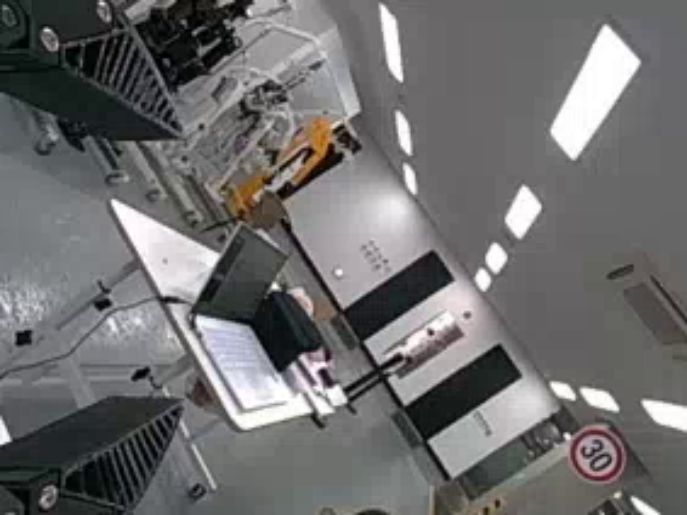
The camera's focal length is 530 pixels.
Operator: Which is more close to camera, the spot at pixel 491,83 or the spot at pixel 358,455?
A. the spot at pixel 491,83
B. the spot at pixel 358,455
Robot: A. the spot at pixel 491,83
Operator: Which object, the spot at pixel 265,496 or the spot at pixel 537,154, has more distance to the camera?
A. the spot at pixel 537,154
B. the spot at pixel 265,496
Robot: A. the spot at pixel 537,154
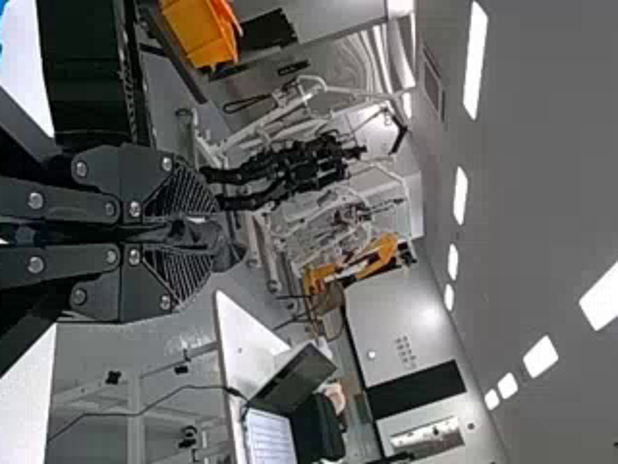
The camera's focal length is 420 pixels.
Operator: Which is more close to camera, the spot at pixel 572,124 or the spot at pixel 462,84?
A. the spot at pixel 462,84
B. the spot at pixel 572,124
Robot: B. the spot at pixel 572,124
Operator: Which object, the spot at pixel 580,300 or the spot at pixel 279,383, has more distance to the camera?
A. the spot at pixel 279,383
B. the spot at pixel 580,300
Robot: B. the spot at pixel 580,300
